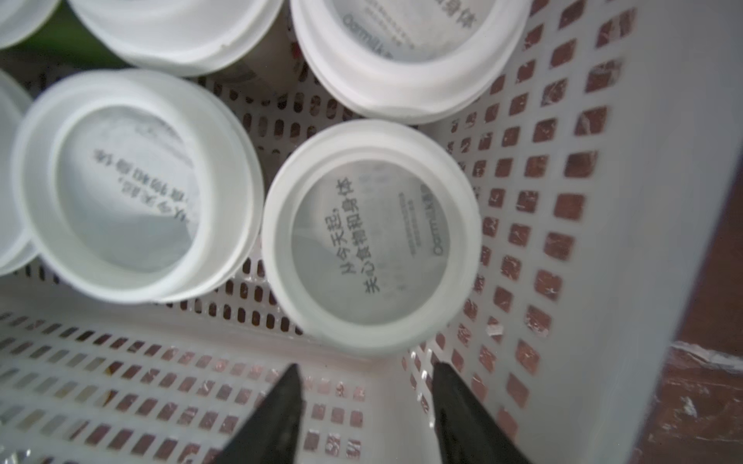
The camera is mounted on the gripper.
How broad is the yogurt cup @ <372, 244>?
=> Close to 7cm.
